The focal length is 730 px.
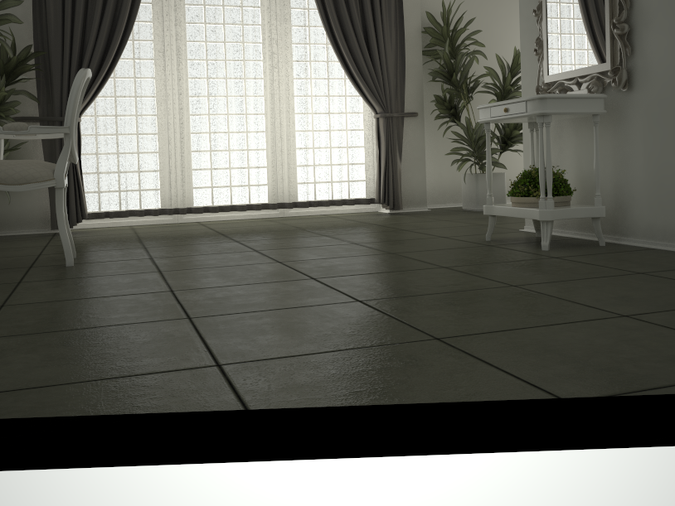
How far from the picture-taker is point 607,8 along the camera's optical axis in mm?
3778

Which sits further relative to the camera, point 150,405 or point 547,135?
point 547,135

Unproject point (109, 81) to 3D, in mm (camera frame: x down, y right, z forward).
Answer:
(-1461, -1948, 6170)

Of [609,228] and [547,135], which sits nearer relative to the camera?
[547,135]

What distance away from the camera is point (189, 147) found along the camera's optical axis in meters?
6.47

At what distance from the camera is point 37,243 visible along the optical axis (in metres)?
5.22

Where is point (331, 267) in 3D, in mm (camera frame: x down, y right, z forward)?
(68, -29, 3437)

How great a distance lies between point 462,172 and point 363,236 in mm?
3101

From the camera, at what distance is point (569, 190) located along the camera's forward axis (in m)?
4.00

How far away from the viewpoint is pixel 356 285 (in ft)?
9.57

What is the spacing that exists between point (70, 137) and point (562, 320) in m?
2.75

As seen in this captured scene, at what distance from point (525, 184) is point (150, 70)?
3.64 metres

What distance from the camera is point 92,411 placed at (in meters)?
1.51

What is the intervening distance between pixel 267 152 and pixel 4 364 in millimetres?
4926

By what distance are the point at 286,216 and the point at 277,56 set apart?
1.52m

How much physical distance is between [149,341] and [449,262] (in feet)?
5.76

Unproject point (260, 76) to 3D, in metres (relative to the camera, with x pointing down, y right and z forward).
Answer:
(-1.61, -0.70, 6.58)

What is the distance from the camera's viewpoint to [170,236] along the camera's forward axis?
17.8 feet

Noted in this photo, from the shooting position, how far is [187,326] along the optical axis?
227 centimetres

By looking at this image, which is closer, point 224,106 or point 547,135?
point 547,135

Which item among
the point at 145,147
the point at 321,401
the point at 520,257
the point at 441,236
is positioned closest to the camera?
the point at 321,401

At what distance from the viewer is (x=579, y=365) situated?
66.5 inches

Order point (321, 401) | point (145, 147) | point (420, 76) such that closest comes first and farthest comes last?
point (321, 401) < point (145, 147) < point (420, 76)
